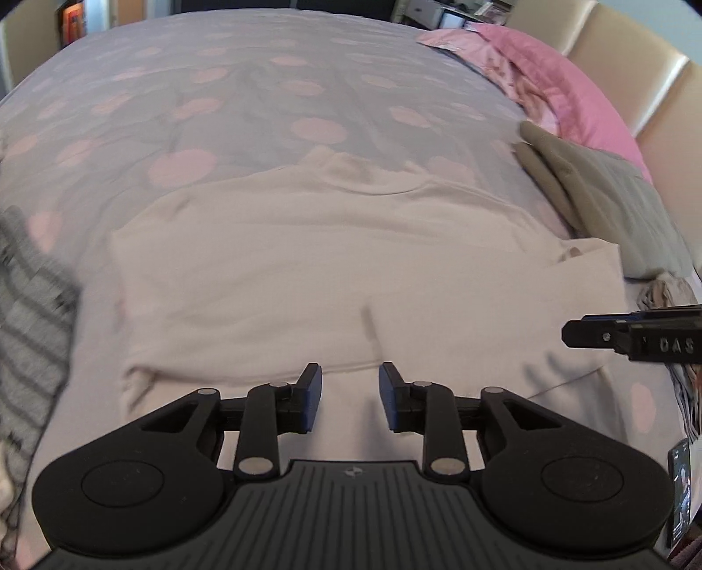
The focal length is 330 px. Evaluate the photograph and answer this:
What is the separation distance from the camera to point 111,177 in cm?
27.8

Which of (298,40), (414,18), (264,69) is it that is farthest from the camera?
(414,18)

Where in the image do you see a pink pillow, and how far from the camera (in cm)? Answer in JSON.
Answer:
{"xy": [570, 91], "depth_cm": 57.9}

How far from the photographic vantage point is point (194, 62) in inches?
19.04

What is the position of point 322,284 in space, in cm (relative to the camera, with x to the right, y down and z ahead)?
(-2.5, -0.5, 26.4)

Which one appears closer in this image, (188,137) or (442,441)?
(442,441)

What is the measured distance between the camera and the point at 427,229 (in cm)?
32.9

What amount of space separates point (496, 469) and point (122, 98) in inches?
25.62

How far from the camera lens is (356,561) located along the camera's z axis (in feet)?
0.121

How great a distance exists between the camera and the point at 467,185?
40.0 cm

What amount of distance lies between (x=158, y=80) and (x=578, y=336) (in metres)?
0.701

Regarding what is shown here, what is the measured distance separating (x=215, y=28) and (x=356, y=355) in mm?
998

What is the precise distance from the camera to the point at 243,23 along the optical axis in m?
0.714

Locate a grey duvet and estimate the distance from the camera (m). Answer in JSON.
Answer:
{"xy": [263, 88], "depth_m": 0.446}

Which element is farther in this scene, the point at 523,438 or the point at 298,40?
the point at 298,40

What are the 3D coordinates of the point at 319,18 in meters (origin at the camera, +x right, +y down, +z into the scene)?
(-0.123, -0.985, 0.869)

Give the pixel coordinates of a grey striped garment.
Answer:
(31,316)

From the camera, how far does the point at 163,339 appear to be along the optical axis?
0.205 metres

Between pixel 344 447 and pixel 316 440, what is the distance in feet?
0.061

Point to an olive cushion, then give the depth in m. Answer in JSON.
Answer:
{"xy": [605, 205], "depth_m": 0.380}

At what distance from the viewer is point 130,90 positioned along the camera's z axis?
0.397m
